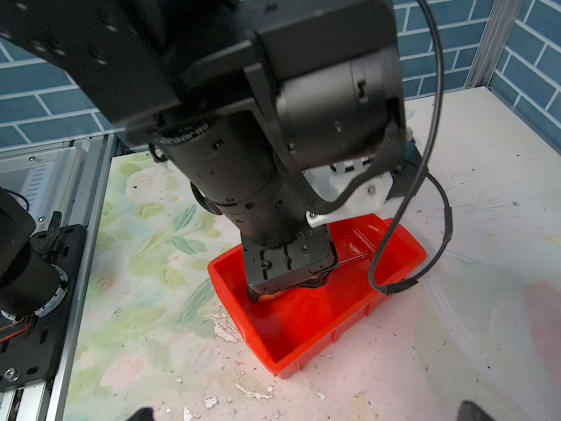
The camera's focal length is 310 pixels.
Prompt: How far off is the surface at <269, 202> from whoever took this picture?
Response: Roughly 193 millimetres from the viewpoint.

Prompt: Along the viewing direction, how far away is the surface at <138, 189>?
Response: The surface at <138, 189> sits about 496 millimetres away.

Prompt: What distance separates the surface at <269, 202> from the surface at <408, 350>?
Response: Best guess: 227 millimetres.

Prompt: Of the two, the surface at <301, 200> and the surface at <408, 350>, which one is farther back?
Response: The surface at <408, 350> is more distant.

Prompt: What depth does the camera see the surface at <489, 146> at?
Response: 498 millimetres.

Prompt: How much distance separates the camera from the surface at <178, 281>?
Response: 379 millimetres from the camera.

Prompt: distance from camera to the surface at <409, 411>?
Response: That's 268 millimetres.

